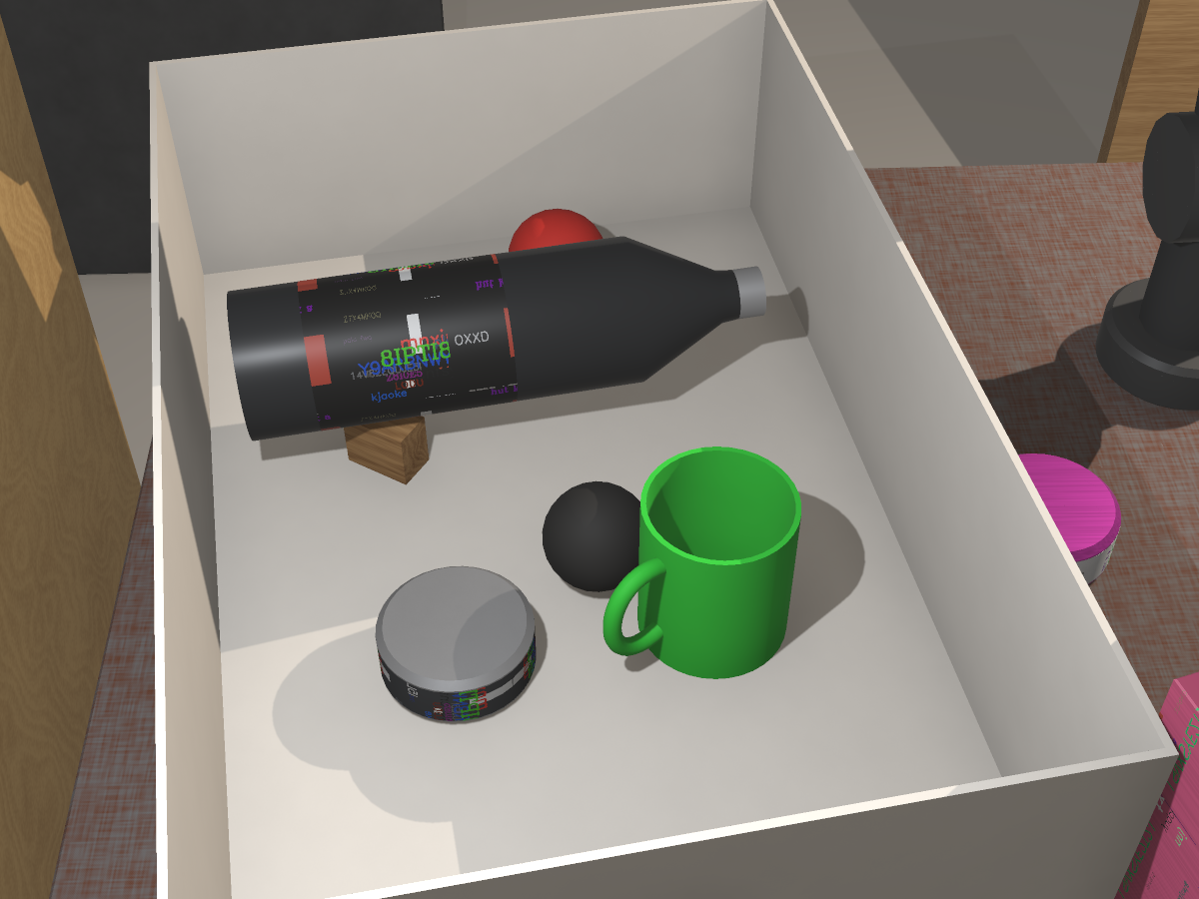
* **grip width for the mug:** 8.4 cm.
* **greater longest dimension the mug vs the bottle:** The bottle.
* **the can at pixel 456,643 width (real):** 8.3 cm.
